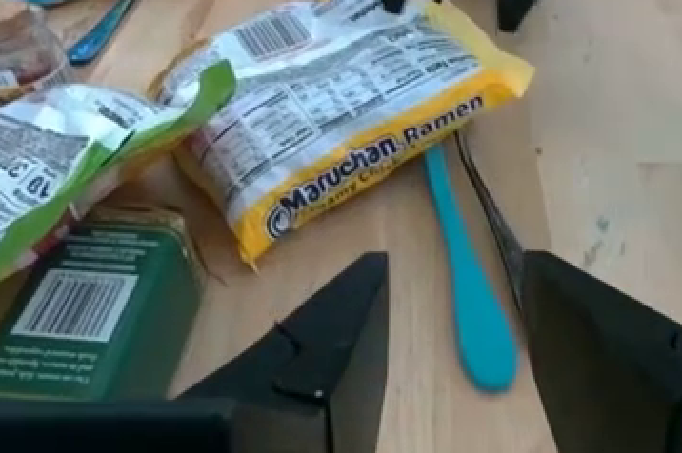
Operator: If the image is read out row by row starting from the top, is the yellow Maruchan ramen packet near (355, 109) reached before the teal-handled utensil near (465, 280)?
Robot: yes
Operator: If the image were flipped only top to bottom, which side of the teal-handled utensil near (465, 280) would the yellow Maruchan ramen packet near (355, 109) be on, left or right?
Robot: left
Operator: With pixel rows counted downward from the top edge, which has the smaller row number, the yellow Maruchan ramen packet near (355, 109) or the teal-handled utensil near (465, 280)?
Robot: the yellow Maruchan ramen packet
